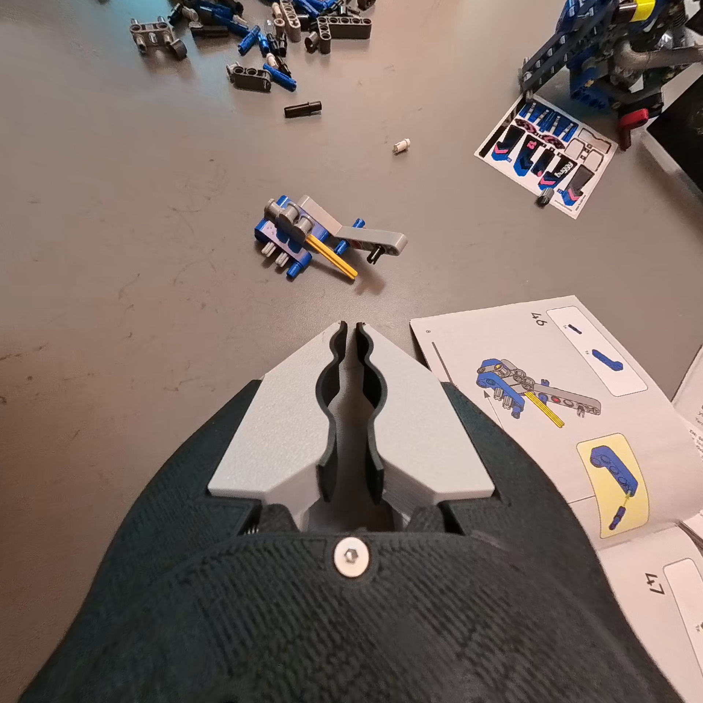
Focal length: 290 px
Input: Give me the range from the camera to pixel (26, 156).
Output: From where the picture was taken, pixel (26, 156) is about 0.16 m away.
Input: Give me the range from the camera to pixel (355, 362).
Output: From where the picture was taken, pixel (355, 362) is about 0.15 m away.
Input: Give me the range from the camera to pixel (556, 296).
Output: From where the picture was taken, pixel (556, 296) is about 0.17 m away.
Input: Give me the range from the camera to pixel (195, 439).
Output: From where the picture was taken, pixel (195, 439) is about 0.07 m away.
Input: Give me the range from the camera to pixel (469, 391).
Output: From where the picture was taken, pixel (469, 391) is about 0.14 m away.
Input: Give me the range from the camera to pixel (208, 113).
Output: From where the picture was taken, pixel (208, 113) is about 0.18 m away.
